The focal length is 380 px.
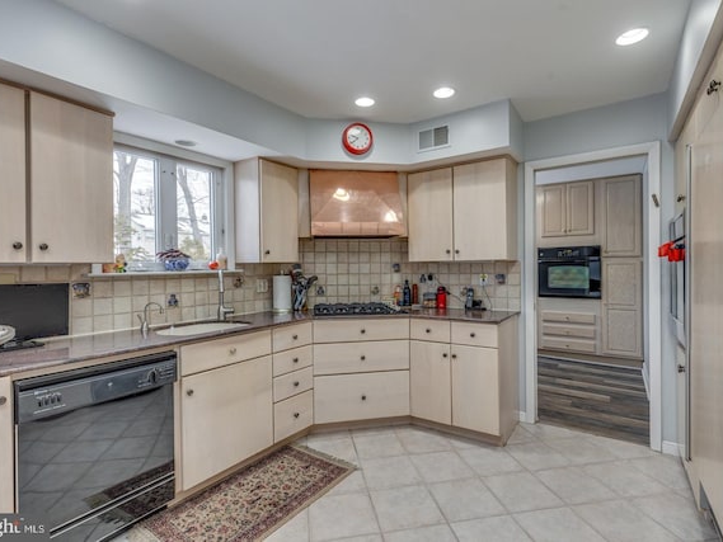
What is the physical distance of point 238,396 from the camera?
2.38 meters

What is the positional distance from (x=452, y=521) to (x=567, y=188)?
4433 mm

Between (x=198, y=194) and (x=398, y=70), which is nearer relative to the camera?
(x=398, y=70)

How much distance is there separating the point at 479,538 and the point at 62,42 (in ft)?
9.60

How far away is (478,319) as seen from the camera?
8.95 feet

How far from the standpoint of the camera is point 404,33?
193 centimetres

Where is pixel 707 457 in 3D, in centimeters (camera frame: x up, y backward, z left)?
(-78, -156, -144)

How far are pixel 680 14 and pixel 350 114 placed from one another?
1.97 m

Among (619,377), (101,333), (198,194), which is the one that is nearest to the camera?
(101,333)

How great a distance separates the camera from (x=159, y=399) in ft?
6.45

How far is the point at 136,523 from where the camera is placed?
1.90 m

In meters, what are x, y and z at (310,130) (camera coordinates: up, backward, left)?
(1.10, -3.00, 0.40)

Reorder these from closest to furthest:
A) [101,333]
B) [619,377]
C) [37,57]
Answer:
[37,57]
[101,333]
[619,377]

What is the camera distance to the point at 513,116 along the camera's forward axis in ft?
9.12

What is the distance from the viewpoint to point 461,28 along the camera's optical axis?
1.88 metres

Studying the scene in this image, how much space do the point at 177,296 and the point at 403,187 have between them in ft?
6.55

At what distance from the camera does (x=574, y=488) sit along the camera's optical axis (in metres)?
2.17

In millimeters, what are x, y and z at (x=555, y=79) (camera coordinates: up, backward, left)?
(1205, -2379, -1221)

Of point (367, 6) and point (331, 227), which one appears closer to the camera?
point (367, 6)

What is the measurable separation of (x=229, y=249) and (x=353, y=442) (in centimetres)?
177

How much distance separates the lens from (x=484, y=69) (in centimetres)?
227

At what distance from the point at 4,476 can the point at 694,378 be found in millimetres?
2903

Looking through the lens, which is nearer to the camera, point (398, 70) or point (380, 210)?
point (398, 70)
